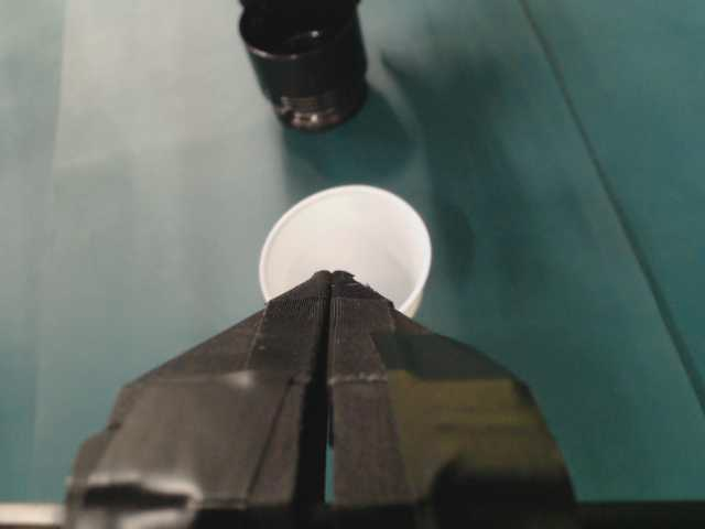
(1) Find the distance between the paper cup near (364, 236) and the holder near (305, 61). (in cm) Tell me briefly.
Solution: 11.1 cm or so.
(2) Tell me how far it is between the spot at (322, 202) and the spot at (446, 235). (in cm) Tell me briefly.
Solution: I'd say 9.1 cm.
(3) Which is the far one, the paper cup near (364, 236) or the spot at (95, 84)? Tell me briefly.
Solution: The spot at (95, 84).
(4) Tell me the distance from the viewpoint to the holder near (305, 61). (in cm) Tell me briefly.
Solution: That's 38.1 cm.
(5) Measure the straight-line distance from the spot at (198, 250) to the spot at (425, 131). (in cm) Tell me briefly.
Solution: The distance is about 15.9 cm.
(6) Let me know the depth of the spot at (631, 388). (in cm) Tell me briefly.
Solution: 33.1 cm.
